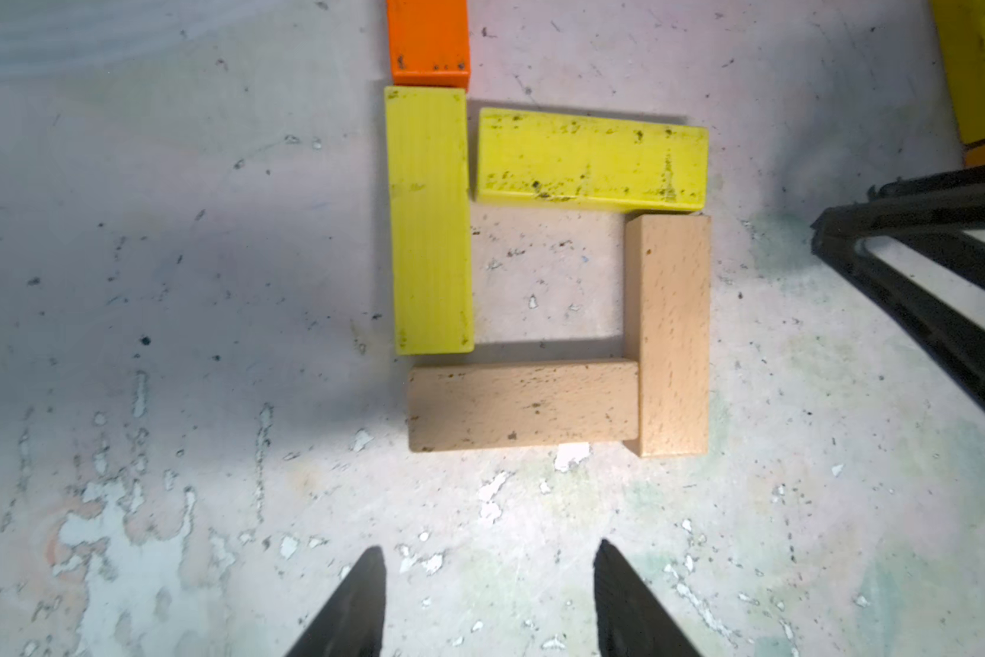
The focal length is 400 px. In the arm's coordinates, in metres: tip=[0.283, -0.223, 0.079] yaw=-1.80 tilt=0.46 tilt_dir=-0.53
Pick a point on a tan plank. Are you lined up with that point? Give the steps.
Tan plank: pixel (491, 403)
Going straight down, the gripper lands at: (466, 451)
Error right in the picture ≈ 0.009 m
Error up in the picture ≈ 0.020 m
Picture right, in the arm's axes = (cos(yaw), sin(yaw)) = (cos(-1.80), sin(-1.80)) = (-0.227, -0.974)
Picture up, in the arm's axes = (-sin(yaw), cos(yaw)) = (0.974, -0.227)
Move = error right · picture right + error up · picture up = 0.009 · (-0.227, -0.974) + 0.020 · (0.974, -0.227) = (0.017, -0.013) m
New position = tip + move = (0.283, -0.223) + (0.017, -0.013) = (0.300, -0.236) m
Distance to move = √(0.017² + (-0.013)²) = 0.021 m
Lined up (within 0.02 m)? 0.021 ≥ 0.02, so no
